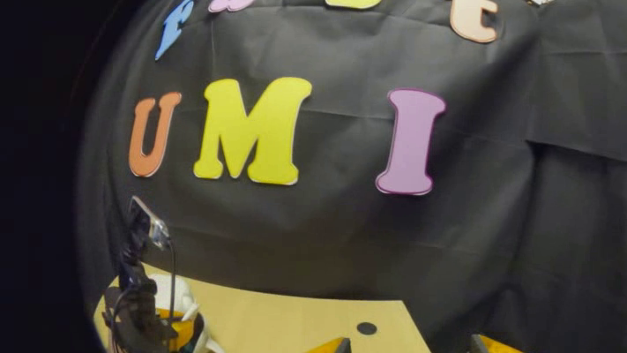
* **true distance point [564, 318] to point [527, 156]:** 67cm
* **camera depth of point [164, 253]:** 91cm
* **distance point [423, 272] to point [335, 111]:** 63cm
